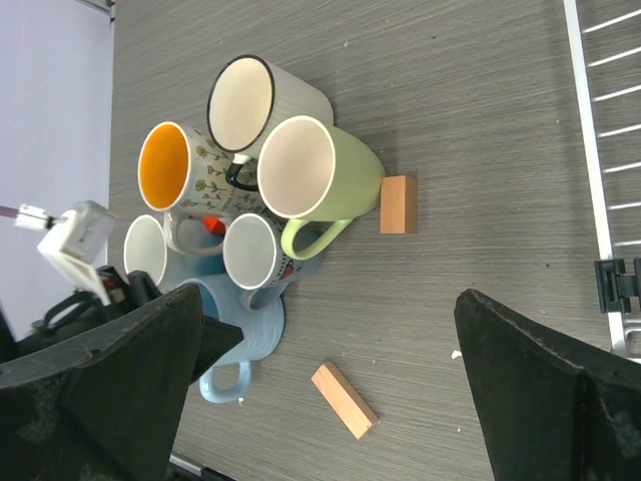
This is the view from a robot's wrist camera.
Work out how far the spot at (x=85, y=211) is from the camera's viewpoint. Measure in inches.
12.2 inches
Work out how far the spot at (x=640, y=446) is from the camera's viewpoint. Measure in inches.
2.3 inches
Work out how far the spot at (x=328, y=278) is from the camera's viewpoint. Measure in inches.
17.6 inches
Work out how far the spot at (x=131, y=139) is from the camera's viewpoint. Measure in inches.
26.9 inches
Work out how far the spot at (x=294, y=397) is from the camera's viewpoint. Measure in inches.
18.4 inches
